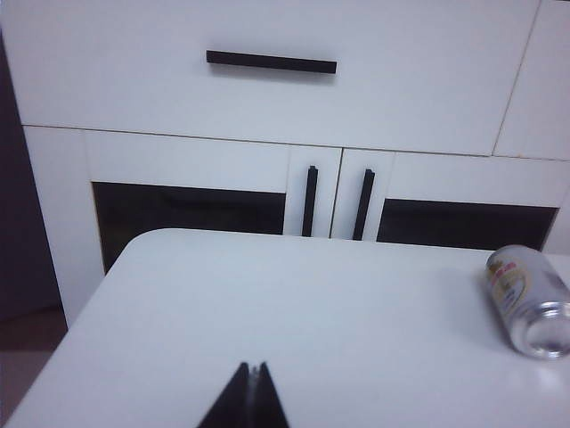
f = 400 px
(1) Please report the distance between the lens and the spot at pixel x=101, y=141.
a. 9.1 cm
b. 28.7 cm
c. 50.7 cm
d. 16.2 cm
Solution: c. 50.7 cm
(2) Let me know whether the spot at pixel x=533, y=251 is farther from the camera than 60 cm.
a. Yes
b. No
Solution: b. No
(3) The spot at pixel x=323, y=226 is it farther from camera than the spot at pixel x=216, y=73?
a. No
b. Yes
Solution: b. Yes
